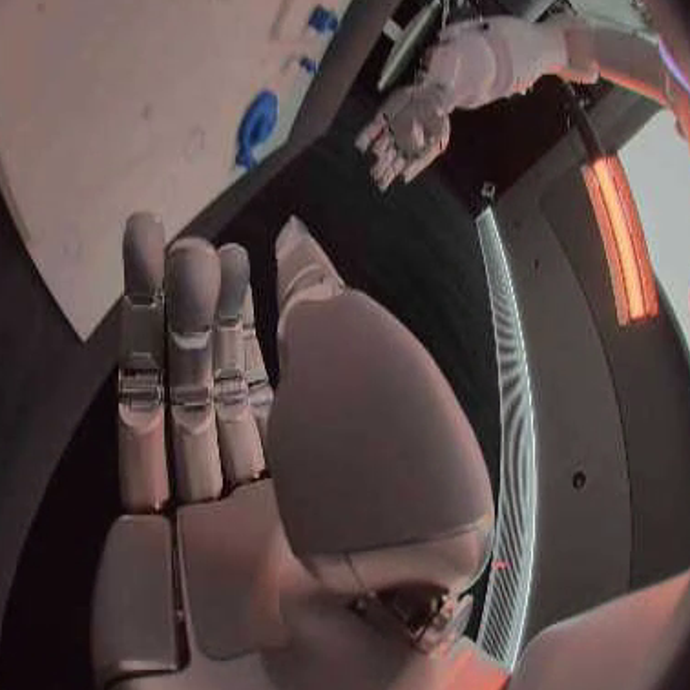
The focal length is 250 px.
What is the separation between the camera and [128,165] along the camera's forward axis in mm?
98

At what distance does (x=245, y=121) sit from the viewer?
191 mm

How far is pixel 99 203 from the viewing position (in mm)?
90

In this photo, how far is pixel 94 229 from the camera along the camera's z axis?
3.75 inches

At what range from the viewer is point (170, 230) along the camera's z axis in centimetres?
19.2

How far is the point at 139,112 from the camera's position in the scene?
81mm
